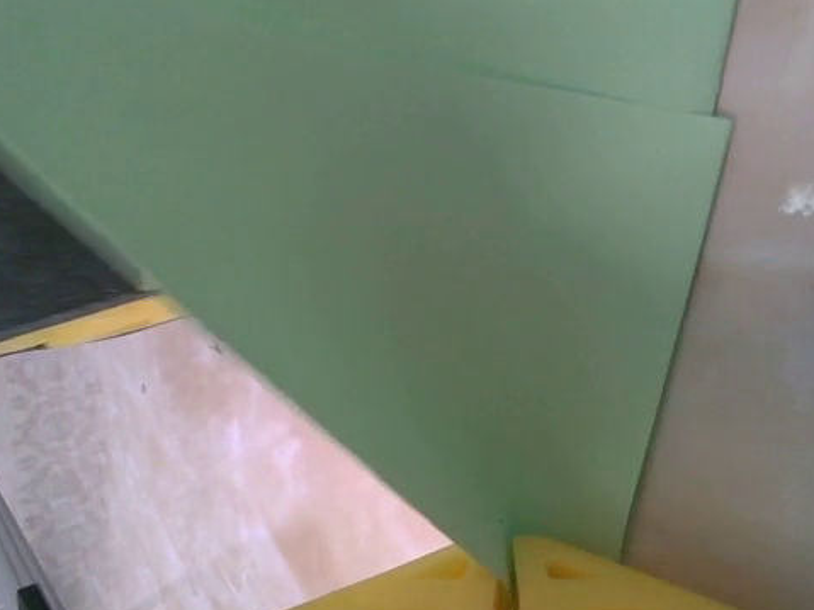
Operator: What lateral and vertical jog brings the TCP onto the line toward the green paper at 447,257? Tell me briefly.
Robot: Just 0.7 centimeters left and 4.5 centimeters up.
